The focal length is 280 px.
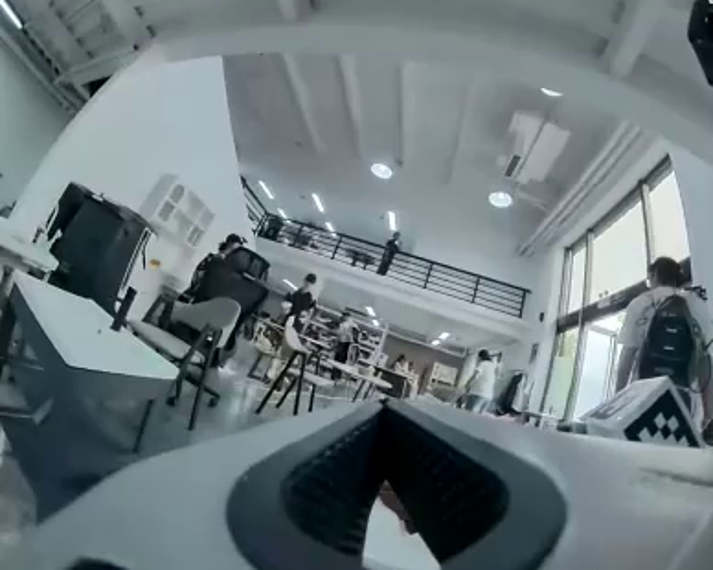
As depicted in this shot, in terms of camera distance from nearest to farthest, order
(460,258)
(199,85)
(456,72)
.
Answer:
(199,85), (456,72), (460,258)

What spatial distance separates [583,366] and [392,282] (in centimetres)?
428.1

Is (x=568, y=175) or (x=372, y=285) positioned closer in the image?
(x=568, y=175)

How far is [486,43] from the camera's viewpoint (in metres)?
1.047

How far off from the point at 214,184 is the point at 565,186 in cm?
648.1

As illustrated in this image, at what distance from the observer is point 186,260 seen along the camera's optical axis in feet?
12.118

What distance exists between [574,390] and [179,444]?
5280mm

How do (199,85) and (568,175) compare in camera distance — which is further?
(568,175)

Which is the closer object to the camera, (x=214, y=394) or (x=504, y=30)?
(x=504, y=30)

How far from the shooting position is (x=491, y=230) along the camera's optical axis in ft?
20.867

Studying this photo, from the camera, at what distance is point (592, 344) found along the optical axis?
3.741 meters

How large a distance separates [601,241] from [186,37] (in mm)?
6461

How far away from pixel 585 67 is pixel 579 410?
485.1cm

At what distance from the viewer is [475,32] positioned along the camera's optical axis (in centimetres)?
105.9

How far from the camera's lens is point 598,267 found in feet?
12.911

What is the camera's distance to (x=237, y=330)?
6.566 ft

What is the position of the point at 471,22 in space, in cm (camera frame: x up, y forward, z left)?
(141.9, 106.2, -60.6)

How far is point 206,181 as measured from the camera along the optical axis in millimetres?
3645

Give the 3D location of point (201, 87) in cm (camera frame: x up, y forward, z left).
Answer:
(242.0, 276.2, 198.6)

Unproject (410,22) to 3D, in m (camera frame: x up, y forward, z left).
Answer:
(1.447, 1.146, -0.280)

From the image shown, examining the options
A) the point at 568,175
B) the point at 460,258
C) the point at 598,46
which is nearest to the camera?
the point at 598,46

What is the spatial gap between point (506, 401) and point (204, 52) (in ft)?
22.086

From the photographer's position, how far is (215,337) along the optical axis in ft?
4.625
